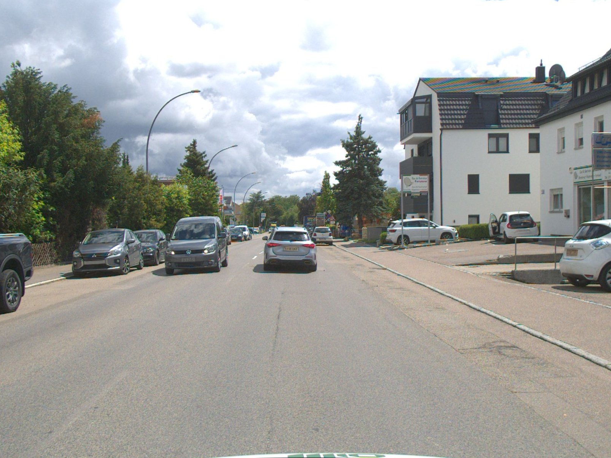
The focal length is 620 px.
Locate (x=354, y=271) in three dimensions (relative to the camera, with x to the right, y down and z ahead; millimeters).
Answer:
(1646, 1355, 20530)

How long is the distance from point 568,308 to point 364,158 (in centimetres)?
5501

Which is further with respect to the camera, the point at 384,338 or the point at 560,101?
the point at 560,101

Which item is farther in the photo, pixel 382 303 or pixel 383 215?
pixel 383 215

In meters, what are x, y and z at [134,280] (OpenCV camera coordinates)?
(-4.91, 1.40, 17.67)

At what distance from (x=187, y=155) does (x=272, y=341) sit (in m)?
72.6

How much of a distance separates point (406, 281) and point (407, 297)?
448 cm

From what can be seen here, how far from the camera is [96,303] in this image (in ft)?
41.3

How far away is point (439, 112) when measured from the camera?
45227mm

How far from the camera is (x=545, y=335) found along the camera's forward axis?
868 centimetres

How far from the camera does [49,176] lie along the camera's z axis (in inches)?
940

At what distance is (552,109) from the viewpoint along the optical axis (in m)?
38.7

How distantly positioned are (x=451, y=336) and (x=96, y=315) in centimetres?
610

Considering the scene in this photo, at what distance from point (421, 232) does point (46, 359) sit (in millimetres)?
31728

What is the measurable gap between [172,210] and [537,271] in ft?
114

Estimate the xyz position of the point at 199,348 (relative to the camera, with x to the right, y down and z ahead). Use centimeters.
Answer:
(-133, 144, 777)

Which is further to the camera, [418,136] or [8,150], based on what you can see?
[418,136]

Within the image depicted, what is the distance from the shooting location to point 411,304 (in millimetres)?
12145

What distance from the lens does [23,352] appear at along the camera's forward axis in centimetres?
763

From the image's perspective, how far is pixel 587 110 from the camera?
32.6m

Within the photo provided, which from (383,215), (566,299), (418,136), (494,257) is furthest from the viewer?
(383,215)

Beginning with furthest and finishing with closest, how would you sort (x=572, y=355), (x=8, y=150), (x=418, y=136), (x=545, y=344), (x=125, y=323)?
(x=418, y=136) > (x=8, y=150) > (x=125, y=323) > (x=545, y=344) > (x=572, y=355)

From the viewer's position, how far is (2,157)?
1968 cm
